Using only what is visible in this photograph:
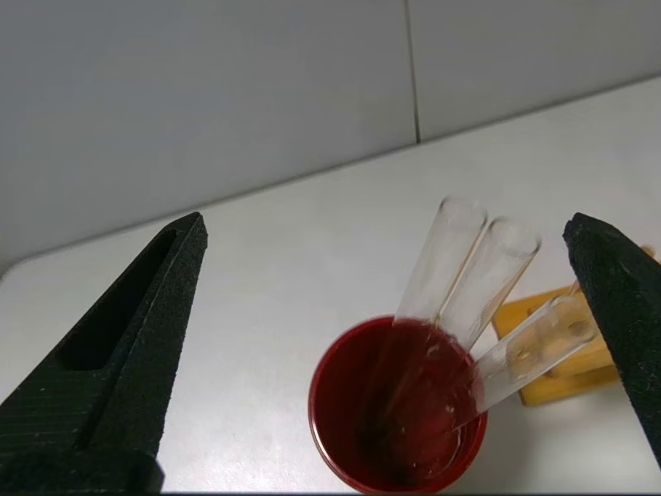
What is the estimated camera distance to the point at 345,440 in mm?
254

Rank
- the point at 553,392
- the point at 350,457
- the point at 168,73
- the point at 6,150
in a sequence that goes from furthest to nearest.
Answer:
the point at 6,150 > the point at 168,73 > the point at 553,392 > the point at 350,457

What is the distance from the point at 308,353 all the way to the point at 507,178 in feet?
0.656

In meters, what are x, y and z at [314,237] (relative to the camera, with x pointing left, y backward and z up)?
(0.012, -0.372, 0.008)

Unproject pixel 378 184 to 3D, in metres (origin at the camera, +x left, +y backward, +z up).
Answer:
(-0.039, -0.381, 0.052)

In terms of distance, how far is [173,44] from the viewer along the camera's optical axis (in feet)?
0.928

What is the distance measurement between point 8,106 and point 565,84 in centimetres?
39.6

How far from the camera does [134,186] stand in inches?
14.89

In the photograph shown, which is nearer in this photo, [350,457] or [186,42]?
[350,457]

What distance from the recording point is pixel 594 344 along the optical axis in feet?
0.680

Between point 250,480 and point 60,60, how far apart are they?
0.280m

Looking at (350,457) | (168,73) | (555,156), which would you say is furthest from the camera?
(555,156)

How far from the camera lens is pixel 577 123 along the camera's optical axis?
0.366 meters

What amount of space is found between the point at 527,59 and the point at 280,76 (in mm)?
180

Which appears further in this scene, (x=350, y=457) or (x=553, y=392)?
(x=553, y=392)

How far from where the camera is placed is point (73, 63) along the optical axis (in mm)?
281

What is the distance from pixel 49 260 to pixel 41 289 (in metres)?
0.029

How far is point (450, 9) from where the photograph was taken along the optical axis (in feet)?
0.959

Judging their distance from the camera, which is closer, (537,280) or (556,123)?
(537,280)

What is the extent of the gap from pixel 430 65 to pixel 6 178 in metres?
0.318

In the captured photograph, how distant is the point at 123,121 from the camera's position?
1.059 feet

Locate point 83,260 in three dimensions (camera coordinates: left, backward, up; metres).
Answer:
(0.216, -0.417, -0.011)

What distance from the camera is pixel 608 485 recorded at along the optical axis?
253 mm
